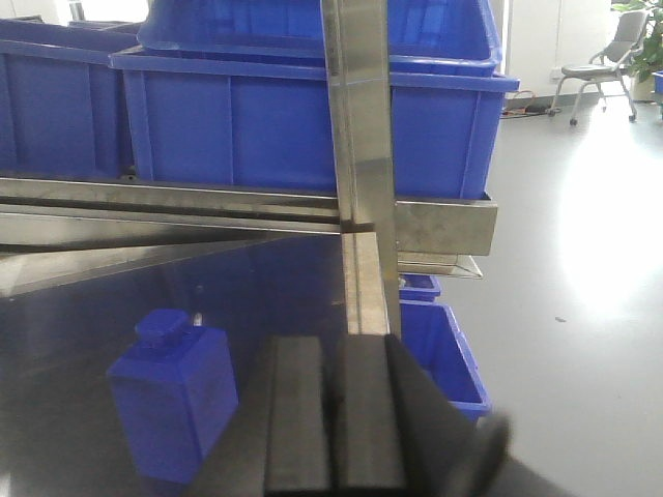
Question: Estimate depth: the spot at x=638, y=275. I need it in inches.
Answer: 80.3 in

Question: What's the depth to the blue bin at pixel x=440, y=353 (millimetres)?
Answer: 1234 mm

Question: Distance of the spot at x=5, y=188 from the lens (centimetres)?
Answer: 61.8 cm

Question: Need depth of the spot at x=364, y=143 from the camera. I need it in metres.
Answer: 0.572 m

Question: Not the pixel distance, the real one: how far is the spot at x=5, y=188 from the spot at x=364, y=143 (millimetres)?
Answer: 434 mm

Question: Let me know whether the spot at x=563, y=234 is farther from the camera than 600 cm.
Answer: no

